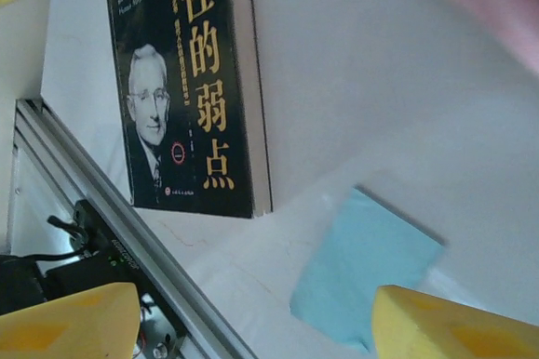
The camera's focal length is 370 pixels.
Q: Would the black book at column 188, row 87 need a longer hook than the metal rail at column 123, row 237 to pull it in to the camera?
A: no
Q: From the camera's view, to sweep the black book at column 188, row 87 away from the gripper, do you sweep to the left?
A: yes
Q: If the black book at column 188, row 87 were perfectly sharp in this shot, would any blur on the metal rail at column 123, row 237 come from it being behind the focus or in front of the focus?
A: behind the focus
